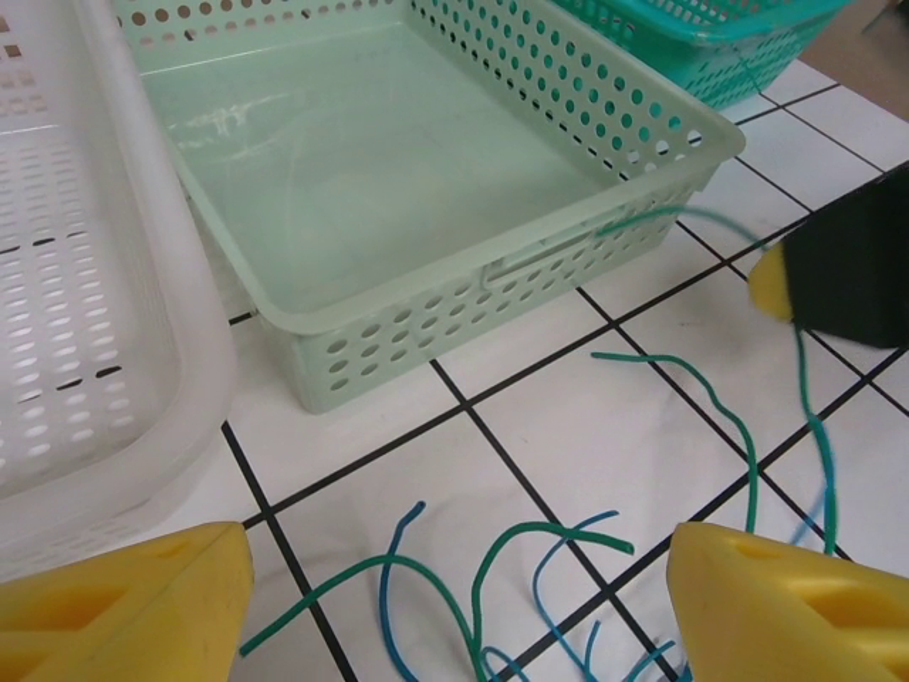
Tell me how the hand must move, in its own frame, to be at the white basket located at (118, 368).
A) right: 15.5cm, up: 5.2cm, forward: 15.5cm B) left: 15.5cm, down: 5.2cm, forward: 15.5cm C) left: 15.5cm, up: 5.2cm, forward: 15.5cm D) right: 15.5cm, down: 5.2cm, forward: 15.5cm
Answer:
B)
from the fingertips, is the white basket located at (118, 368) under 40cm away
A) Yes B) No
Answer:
A)
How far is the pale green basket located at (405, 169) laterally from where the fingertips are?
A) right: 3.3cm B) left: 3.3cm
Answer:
B)
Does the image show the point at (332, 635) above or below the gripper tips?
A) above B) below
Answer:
B)
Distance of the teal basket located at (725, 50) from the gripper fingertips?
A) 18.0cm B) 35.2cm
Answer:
B)
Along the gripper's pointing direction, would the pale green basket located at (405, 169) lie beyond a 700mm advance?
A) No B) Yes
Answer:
A)
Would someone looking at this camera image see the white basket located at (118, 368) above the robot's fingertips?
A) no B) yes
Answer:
B)
